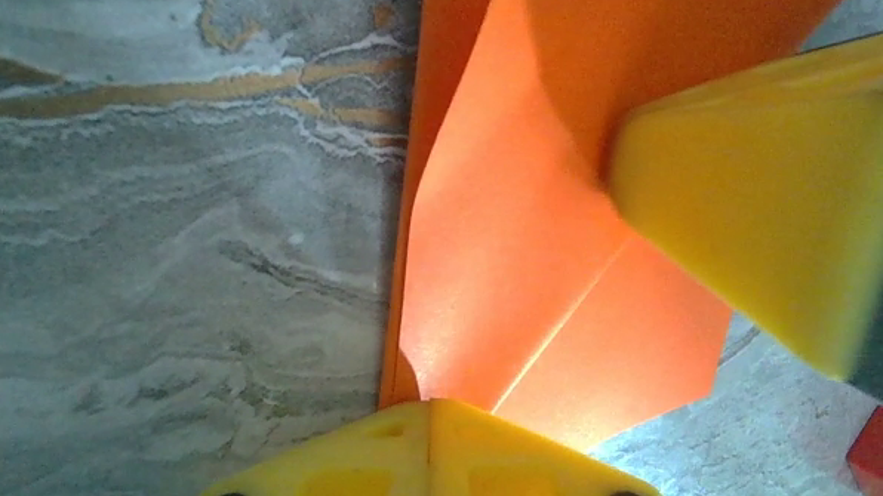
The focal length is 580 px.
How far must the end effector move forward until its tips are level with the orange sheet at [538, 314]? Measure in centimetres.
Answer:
Approx. 1.3 centimetres.
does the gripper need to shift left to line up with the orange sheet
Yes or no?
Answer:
No.
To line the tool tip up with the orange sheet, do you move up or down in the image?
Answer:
Up.
